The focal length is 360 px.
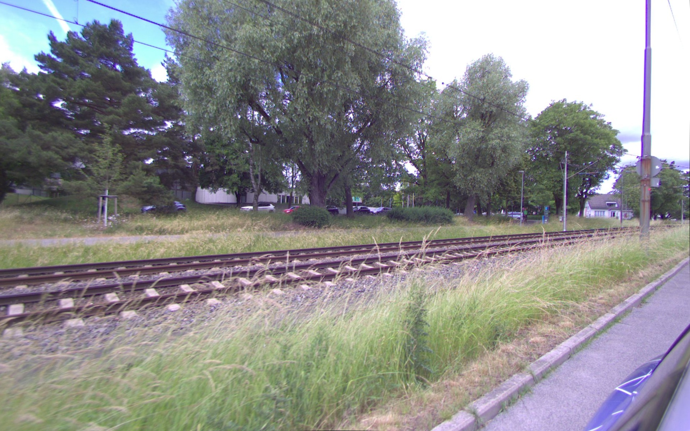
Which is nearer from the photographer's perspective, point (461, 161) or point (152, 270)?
point (152, 270)

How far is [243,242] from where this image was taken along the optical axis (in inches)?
564

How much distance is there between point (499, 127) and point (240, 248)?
3103cm

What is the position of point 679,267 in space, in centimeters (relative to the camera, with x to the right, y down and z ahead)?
(883, 141, 929)

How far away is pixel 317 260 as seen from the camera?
10.9m

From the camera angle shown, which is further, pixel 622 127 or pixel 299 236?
pixel 622 127

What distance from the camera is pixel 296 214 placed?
24.4 m

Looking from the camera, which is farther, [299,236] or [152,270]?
[299,236]

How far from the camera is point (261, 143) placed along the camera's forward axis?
25.5 metres

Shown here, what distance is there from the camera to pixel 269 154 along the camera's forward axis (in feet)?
74.6

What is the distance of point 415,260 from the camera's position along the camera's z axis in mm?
10245

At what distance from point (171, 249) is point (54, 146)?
13320 mm

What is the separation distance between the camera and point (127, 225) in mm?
18631

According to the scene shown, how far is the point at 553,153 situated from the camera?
157 ft

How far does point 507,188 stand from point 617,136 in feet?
49.4

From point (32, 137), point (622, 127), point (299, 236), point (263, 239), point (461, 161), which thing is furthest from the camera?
point (622, 127)

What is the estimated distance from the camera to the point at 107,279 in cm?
733

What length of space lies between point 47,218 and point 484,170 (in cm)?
3716

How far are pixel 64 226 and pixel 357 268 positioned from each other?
17648mm

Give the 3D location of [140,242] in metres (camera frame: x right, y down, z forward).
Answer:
(-7.66, 1.15, 13.67)

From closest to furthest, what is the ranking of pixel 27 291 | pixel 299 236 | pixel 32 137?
pixel 27 291, pixel 299 236, pixel 32 137

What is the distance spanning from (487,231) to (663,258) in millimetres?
16925

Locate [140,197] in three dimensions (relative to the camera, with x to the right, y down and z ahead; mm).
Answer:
(-13068, -856, 23287)
